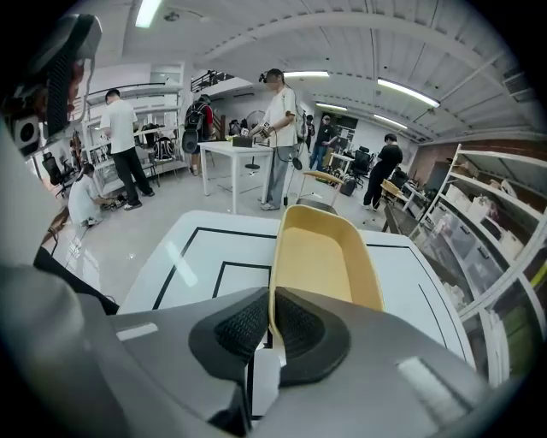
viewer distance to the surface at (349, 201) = 258cm
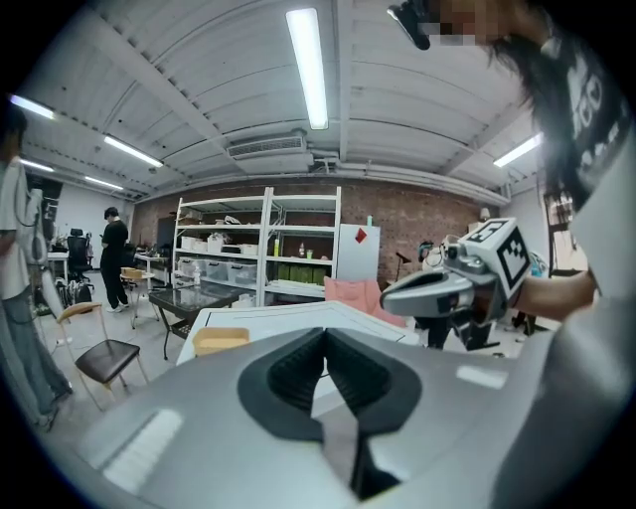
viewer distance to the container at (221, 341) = 40cm
